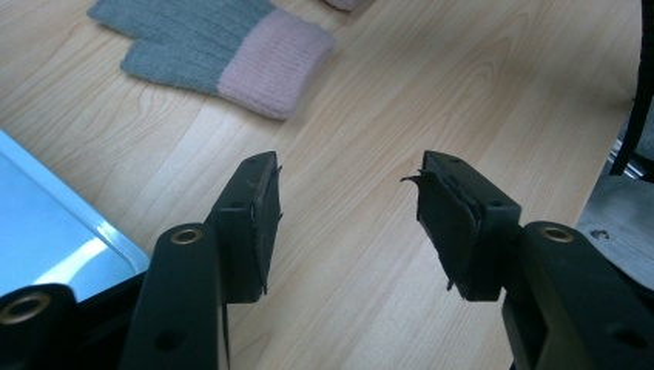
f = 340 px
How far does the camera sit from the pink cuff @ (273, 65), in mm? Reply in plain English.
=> Along the camera's viewing axis, the pink cuff @ (273, 65) is 225 millimeters out.
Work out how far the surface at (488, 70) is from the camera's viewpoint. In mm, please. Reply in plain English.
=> Along the camera's viewing axis, the surface at (488, 70) is 272 millimeters out.
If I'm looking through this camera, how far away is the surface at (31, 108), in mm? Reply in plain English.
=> The surface at (31, 108) has a depth from the camera of 202 millimeters.
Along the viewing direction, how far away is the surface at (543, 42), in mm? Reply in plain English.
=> The depth of the surface at (543, 42) is 293 millimeters.
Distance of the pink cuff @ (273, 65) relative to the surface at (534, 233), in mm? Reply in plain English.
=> From the surface at (534, 233) to the pink cuff @ (273, 65) it is 196 millimeters.
